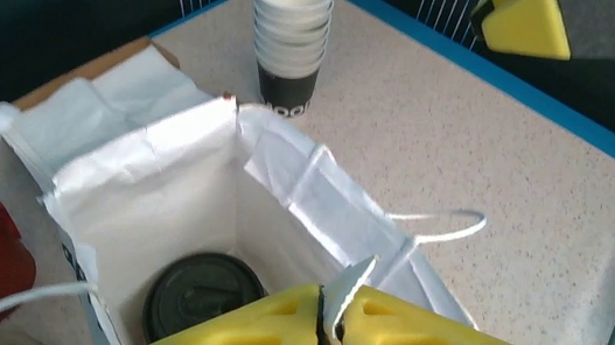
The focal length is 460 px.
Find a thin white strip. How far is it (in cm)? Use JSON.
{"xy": [347, 281], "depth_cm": 8.3}
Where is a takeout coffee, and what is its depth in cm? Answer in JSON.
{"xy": [203, 297], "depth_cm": 32.8}
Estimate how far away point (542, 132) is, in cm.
65.8
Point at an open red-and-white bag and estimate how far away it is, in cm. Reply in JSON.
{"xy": [173, 189], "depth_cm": 29.6}
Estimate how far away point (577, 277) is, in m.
0.515
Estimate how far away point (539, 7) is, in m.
0.192
